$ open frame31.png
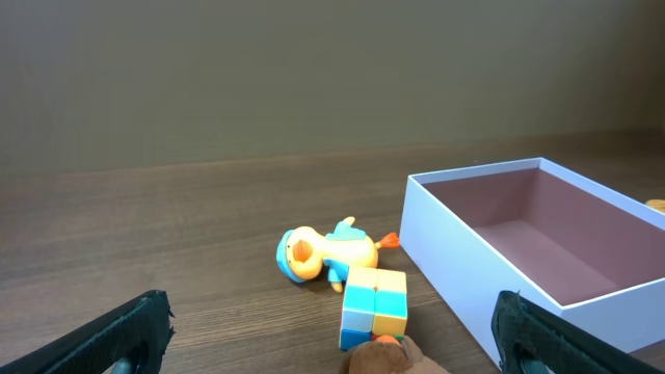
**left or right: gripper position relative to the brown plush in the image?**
left

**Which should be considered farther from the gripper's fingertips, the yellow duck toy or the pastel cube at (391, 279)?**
the yellow duck toy

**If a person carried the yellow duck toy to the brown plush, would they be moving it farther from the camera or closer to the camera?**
closer

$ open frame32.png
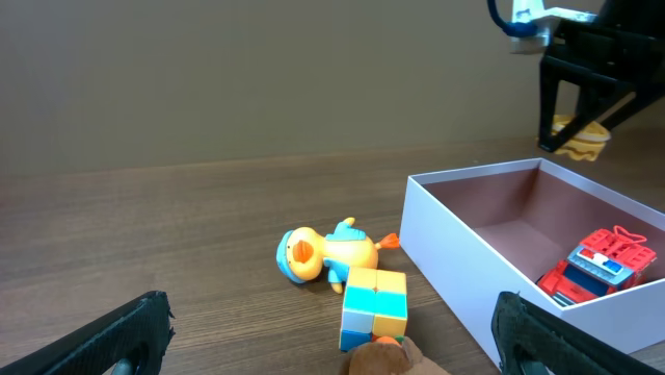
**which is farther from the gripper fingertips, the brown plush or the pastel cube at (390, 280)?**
the pastel cube

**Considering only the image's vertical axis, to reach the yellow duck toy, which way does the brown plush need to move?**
up

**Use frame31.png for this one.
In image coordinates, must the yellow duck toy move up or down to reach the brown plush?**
down

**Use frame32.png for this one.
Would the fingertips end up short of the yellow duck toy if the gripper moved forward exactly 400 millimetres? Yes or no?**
no

